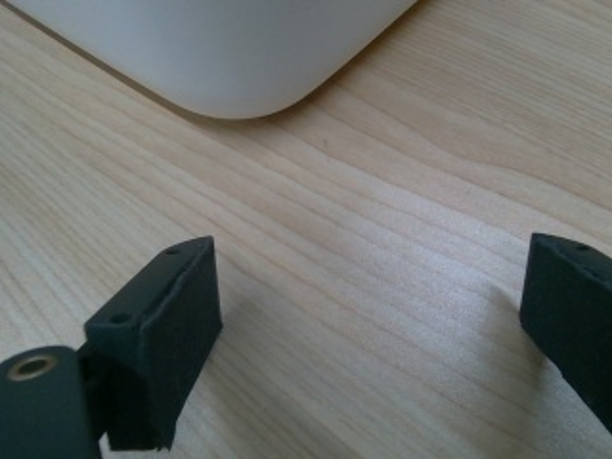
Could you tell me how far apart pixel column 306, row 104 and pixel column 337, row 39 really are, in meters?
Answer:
Straight line: 0.025 meters.
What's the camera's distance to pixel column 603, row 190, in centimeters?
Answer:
It's about 12.0 centimeters away.
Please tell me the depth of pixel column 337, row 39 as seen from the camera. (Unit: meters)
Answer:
Maybe 0.128 meters.
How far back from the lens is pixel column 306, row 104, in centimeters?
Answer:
It's 14.4 centimeters away.
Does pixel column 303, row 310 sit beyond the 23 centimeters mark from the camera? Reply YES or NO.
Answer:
NO
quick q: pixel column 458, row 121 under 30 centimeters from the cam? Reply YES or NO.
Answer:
YES
